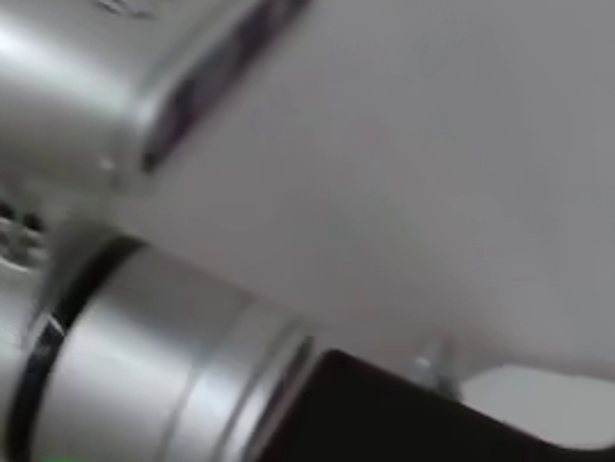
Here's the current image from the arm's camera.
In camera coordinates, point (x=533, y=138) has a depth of sixty-eight centimetres.
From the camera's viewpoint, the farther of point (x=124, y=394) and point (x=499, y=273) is point (x=499, y=273).
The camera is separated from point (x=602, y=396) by seventy-five centimetres.
